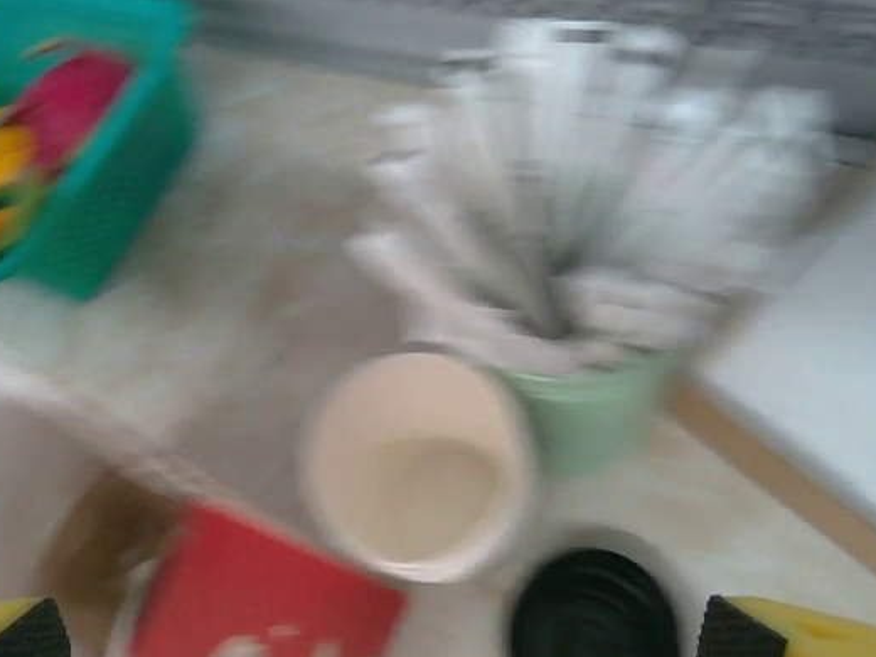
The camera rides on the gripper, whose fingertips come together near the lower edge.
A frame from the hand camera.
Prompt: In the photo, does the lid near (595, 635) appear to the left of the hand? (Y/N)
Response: N

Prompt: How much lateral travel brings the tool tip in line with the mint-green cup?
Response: right 3.7 inches

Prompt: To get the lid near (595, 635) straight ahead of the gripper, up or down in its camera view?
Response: down

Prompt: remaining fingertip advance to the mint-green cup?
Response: approximately 7.6 inches

